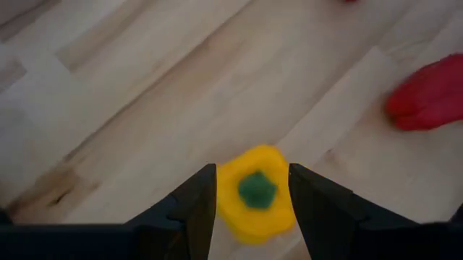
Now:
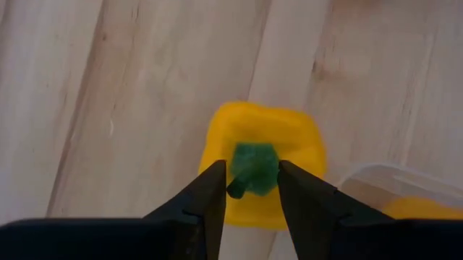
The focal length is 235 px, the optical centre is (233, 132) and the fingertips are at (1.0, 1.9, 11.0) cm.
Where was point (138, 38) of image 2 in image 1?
[229, 61]
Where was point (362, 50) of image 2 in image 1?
[365, 161]
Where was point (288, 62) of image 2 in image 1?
[314, 137]
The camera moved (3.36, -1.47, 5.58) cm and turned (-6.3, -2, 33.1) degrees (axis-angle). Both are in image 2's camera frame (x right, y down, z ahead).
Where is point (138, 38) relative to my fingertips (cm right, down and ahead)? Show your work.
In image 1: (229, 61)
Lens distortion: small
Corrected for the turn = (229, 61) rotated by (6.3, 2, -33.1) degrees = (190, 46)
Disparity in x = 190 - 138 = 52 px
Pixels from centre = 190 - 233 = -43 px
Depth = (focal length * move right - pixels from centre * move ahead) / disparity = (235 * 3.36 - (-43) * 5.58) / 52 = (789.6 - (-239.94)) / 52 = 1029.54 / 52 = 19.8 cm
Right of the camera = (x - centre x) * depth / focal length = (138 - 233) * 19.8 / 235 = -8.0 cm
Down from the camera = (y - centre y) * depth / focal length = (38 - 132) * 19.8 / 235 = -7.9 cm
Offset = (right, down, depth) - fingertips = (-8.0, -7.9, 19.8) - (1.0, 1.9, 11.0) = (-9.0, -9.8, 8.8) cm
Would closing now pinch that exact spot? no
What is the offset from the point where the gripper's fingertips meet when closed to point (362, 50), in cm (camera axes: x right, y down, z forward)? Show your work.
In image 1: (365, 161)
Lens distortion: small
Corrected for the turn = (365, 161) rotated by (6.3, 2, -33.1) degrees = (364, 55)
Disparity in y = 55 - 50 = 5 px, too small to triangulate
Estimated depth ~ 19.4 cm
Right of the camera ~ 10.8 cm
Down from the camera ~ -6.8 cm
Offset = (right, down, depth) - fingertips = (10.8, -6.8, 19.4) - (1.0, 1.9, 11.0) = (9.8, -8.7, 8.4) cm
Would closing now pinch that exact spot? no
